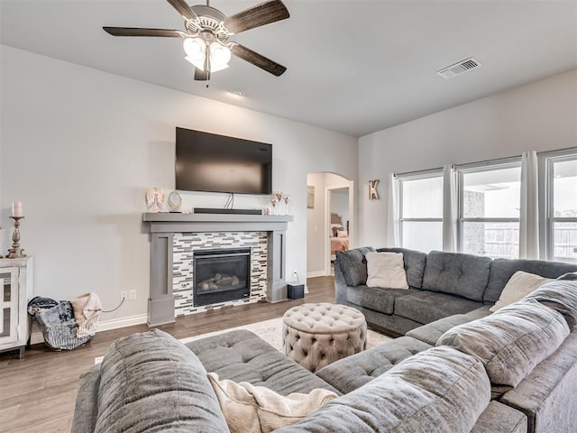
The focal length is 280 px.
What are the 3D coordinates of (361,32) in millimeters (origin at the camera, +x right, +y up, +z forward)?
(674, 1683, 2543)

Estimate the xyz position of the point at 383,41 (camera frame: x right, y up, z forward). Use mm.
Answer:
(915, 1678, 2666)

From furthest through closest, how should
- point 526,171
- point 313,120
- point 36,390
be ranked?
1. point 313,120
2. point 526,171
3. point 36,390

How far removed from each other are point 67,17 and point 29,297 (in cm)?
261

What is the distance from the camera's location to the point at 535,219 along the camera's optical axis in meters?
3.34

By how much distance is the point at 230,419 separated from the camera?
76 centimetres

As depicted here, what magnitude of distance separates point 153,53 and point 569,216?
4.91 metres

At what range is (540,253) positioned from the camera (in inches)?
131

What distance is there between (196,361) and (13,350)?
3.04 metres

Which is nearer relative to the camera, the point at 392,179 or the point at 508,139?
the point at 508,139

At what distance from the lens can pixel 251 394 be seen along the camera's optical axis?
0.82 m

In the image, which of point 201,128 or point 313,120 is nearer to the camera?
point 201,128

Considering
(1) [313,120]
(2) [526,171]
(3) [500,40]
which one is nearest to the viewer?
(3) [500,40]

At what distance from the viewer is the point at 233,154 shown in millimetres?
4078

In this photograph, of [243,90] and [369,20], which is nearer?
[369,20]

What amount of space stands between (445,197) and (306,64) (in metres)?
2.89

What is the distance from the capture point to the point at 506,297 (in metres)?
2.56

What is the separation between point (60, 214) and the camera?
3010 millimetres

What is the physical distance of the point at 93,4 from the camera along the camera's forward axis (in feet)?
7.36

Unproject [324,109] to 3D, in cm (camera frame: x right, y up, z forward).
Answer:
(56, 167, 434)

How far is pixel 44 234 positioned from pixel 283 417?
11.1ft

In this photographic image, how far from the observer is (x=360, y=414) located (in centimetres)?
63

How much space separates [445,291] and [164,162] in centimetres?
379
